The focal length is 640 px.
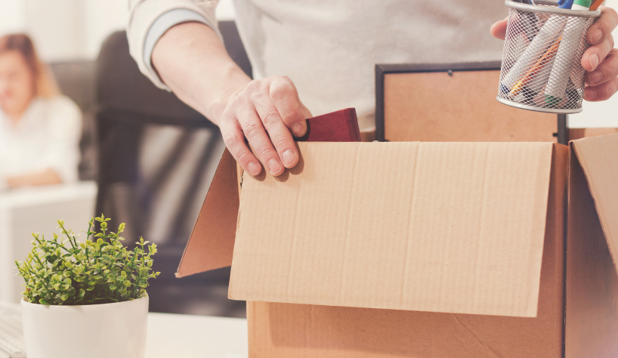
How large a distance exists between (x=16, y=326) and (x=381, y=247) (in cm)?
47

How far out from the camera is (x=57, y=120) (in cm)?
251

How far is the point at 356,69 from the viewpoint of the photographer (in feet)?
3.02

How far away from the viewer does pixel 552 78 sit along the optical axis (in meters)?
0.50

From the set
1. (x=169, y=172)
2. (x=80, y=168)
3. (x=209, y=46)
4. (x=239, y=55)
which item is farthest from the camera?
(x=80, y=168)

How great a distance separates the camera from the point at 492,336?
1.58 feet

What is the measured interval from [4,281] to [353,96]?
110 centimetres

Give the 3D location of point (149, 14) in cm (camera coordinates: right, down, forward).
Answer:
(-22, -22, 85)

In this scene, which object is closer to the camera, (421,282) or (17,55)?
(421,282)

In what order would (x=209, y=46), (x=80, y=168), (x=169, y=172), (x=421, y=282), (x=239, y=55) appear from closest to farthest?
(x=421, y=282)
(x=209, y=46)
(x=239, y=55)
(x=169, y=172)
(x=80, y=168)

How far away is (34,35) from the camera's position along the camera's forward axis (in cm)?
278

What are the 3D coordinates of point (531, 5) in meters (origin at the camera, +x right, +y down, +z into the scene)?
(0.17, -0.13, 0.48)

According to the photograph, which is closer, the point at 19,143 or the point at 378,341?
the point at 378,341

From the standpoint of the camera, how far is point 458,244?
0.46m

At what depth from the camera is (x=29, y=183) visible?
2.29m

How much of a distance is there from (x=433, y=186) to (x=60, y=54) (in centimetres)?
264

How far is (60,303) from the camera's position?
18.7 inches

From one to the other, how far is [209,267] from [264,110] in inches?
6.4

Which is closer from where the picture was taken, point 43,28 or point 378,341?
point 378,341

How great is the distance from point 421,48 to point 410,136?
19cm

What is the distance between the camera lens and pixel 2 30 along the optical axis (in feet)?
9.24

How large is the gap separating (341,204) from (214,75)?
32 cm

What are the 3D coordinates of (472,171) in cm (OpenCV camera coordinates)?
(12, -1, 46)
